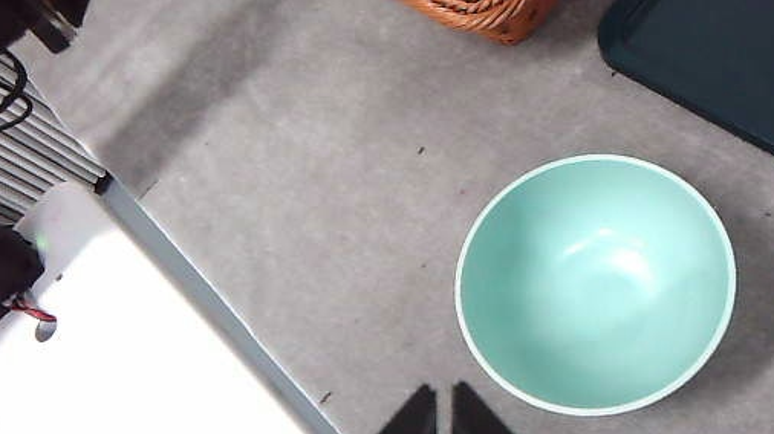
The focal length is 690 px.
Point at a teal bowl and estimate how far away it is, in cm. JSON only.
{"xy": [597, 277], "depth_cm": 34.9}
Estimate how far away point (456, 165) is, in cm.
41.3
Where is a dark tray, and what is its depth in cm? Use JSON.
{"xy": [770, 20], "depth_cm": 37.1}
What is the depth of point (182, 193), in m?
0.486
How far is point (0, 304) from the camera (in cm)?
50.0
